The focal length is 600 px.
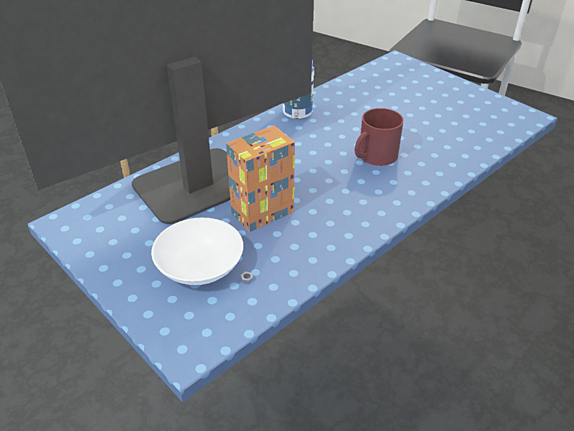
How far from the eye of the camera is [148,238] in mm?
1111

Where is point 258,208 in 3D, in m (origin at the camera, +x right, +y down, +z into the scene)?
(-0.052, -0.013, 1.103)

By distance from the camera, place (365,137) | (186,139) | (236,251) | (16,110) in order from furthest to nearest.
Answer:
(365,137), (186,139), (236,251), (16,110)

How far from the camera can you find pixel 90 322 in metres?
1.939

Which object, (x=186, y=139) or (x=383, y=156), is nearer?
(x=186, y=139)

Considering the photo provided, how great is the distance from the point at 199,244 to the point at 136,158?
1651mm

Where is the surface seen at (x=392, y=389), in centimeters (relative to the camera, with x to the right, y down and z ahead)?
(31.1, 51.1, 175.3)

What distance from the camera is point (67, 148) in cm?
101.3

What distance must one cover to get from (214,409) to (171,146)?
53.63 inches

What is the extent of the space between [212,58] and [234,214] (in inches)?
11.54

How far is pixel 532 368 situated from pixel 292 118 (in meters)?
1.080

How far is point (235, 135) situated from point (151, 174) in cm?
23.3

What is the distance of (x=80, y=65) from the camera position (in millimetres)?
947

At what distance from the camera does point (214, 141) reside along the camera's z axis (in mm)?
1357

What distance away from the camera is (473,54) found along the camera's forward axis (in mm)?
2390

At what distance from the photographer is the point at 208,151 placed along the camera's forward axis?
1.164 m

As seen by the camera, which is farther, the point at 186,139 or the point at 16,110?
the point at 186,139

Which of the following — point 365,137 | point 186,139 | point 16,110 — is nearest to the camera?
point 16,110

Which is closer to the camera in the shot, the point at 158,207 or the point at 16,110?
the point at 16,110

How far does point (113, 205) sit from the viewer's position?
3.880 feet

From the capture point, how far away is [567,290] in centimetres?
205.0

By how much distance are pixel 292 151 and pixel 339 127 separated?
1.182 ft

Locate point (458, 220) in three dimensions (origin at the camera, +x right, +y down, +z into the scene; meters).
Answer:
(0.668, 0.021, 2.322)
